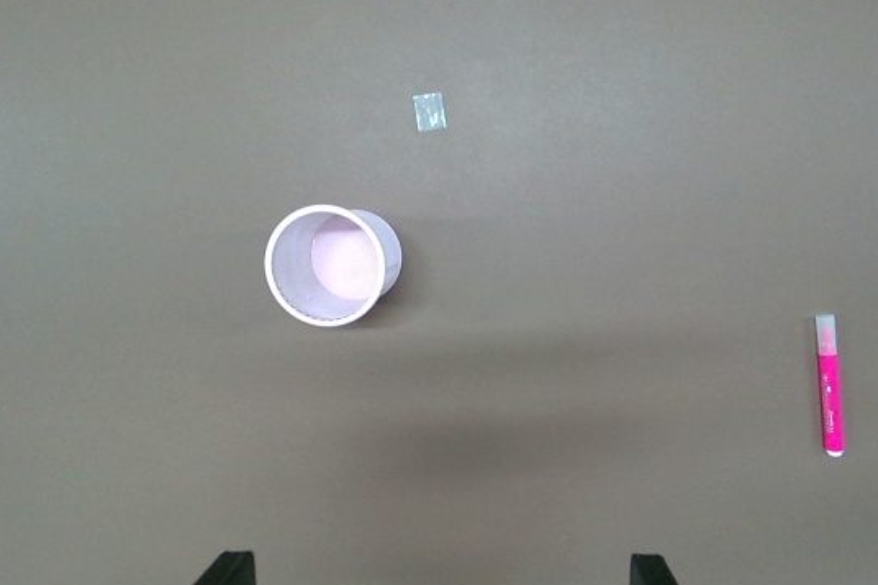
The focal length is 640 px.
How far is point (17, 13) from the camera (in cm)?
53.5
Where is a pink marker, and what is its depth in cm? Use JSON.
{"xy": [831, 394], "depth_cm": 57.4}
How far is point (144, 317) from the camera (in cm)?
58.7
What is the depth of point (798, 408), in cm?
58.3
